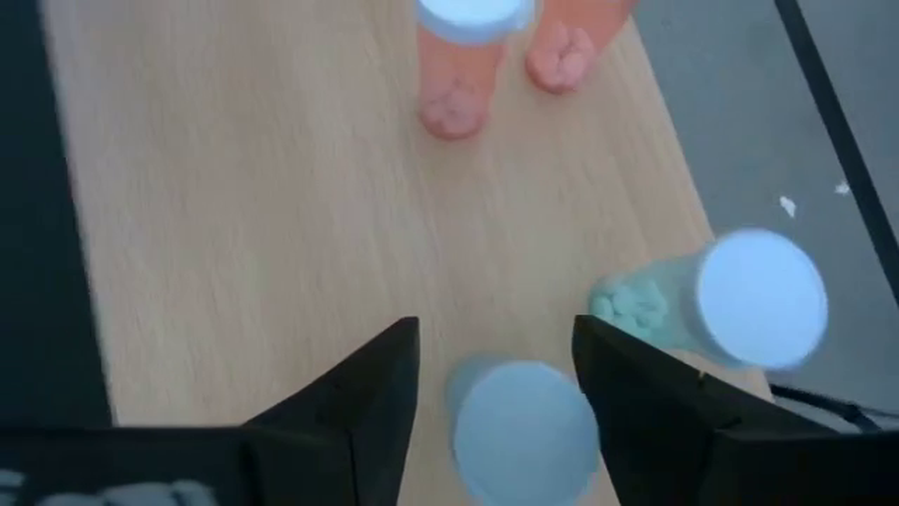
The teal bottle at (523, 430) is located 0.035 m from the end effector's fingertips.
